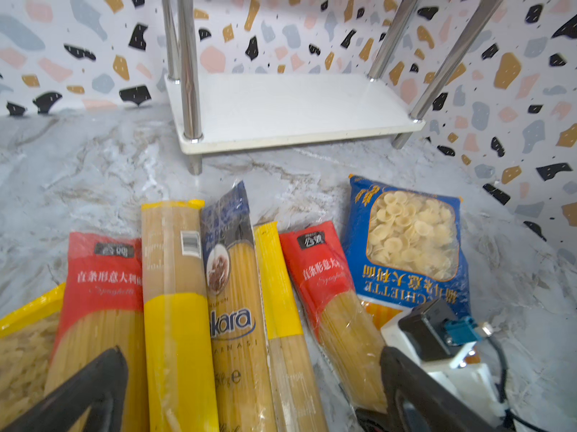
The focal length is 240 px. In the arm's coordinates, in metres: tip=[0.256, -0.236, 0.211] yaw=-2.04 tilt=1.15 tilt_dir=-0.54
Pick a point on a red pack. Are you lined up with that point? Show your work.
Red pack: pixel (311, 246)
Going straight down, the gripper lands at: (229, 407)
Offset right in the picture ≈ 0.098 m
Offset up in the picture ≈ 0.166 m
Picture right, in the arm's axes = (cos(yaw), sin(yaw)) = (cos(-2.04), sin(-2.04)) = (-0.452, -0.892)
Picture up, in the arm's axes = (-sin(yaw), cos(yaw)) = (0.892, -0.452)
Move = offset right × picture right + offset up × picture up = 0.098 × (-0.452, -0.892) + 0.166 × (0.892, -0.452) = (0.104, -0.162) m
New position = tip + move = (0.256, -0.236) + (0.104, -0.162) = (0.360, -0.398) m
Distance to move = √(0.104² + (-0.162)²) = 0.193 m
Lined up (within 0.02 m)? 0.193 ≥ 0.02, so no
